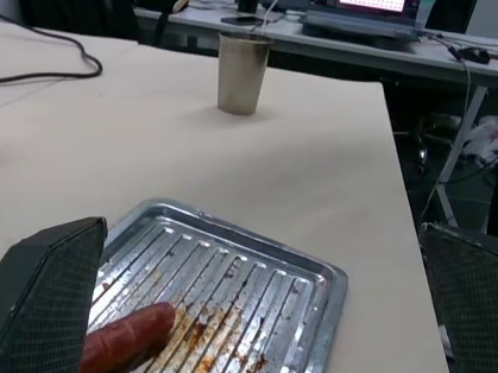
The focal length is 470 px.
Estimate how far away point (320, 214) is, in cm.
36.6
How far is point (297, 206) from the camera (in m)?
0.37
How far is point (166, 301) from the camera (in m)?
0.25
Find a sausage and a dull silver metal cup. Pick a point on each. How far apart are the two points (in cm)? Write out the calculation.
Sausage: pixel (111, 347), depth ≈ 20.1 cm
Dull silver metal cup: pixel (244, 51), depth ≈ 51.3 cm
Difference in the image plane ≈ 24.1 cm
Depth difference = 51.3 - 20.1 = 31.2 cm
Straight-line distance = √(difference in the image plane² + depth difference²) = √(24.1² + 31.2²) = 39.4 cm
